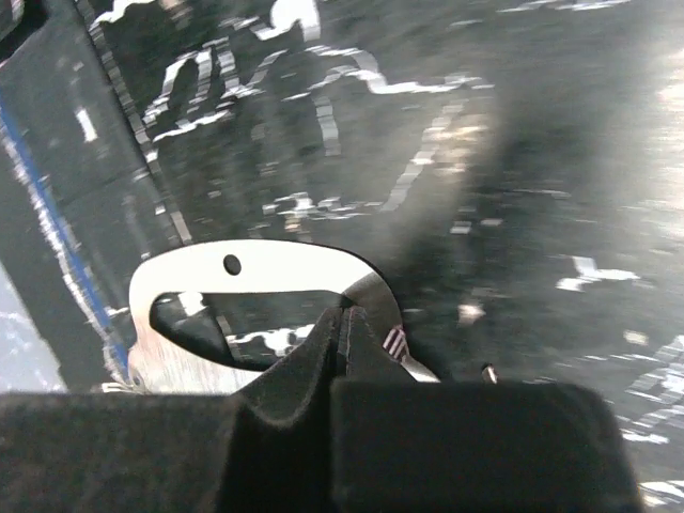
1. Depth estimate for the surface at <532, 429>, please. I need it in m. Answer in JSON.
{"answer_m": 0.031}
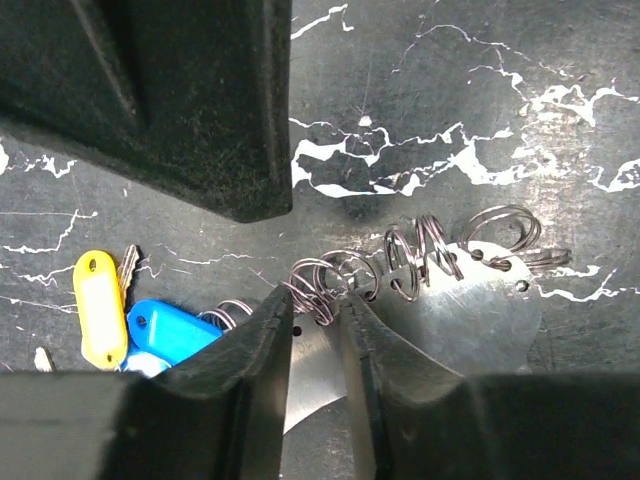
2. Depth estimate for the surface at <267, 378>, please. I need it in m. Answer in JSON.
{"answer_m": 0.086}
